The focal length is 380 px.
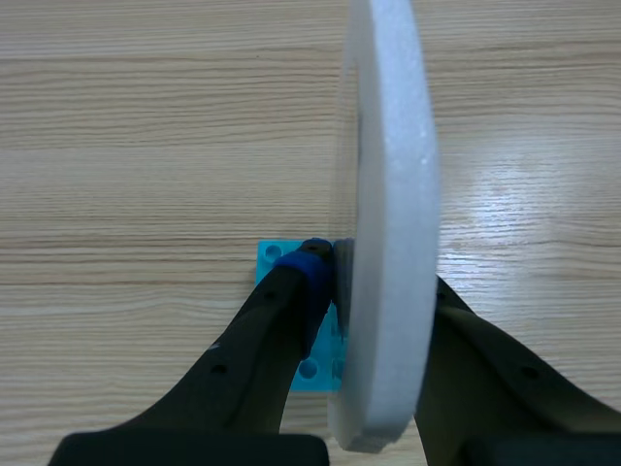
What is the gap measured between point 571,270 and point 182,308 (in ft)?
0.64

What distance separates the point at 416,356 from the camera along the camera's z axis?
7.3cm

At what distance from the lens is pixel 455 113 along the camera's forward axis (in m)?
0.23

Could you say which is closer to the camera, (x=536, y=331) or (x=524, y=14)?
(x=536, y=331)

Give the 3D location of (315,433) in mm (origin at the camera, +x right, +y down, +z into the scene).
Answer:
(1, 83, 164)

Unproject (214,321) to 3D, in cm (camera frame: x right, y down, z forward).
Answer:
(-4.8, 4.0, 18.7)

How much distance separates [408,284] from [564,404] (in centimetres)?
4.0

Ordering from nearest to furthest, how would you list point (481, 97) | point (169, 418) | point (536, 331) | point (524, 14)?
point (169, 418) → point (536, 331) → point (481, 97) → point (524, 14)

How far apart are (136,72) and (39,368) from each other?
0.19m

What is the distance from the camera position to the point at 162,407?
7.6 cm

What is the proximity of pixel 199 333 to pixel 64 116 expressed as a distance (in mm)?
178

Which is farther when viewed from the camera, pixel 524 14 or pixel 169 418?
pixel 524 14

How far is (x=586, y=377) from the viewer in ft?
0.55

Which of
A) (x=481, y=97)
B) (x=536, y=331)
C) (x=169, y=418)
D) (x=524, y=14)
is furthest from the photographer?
(x=524, y=14)

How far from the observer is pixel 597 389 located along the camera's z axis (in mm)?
164

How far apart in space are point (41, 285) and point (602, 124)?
12.82 inches

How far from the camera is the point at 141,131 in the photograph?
23.8 cm

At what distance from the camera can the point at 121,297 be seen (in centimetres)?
19.5

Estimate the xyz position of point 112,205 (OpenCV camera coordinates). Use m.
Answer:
(-0.116, -0.020, 0.218)

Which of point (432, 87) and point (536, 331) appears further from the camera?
point (432, 87)

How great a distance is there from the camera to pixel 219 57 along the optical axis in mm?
259

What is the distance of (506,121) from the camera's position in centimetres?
22.4

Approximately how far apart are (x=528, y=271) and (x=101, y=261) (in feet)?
0.72
